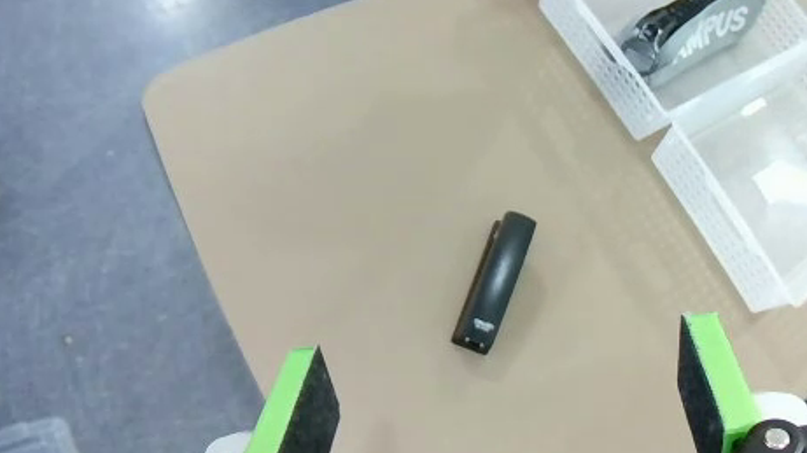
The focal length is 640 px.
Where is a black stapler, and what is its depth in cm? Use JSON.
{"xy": [492, 278], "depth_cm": 51.1}
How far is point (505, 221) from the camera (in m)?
0.527
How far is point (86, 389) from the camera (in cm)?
120.4
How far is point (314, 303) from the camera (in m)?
0.517
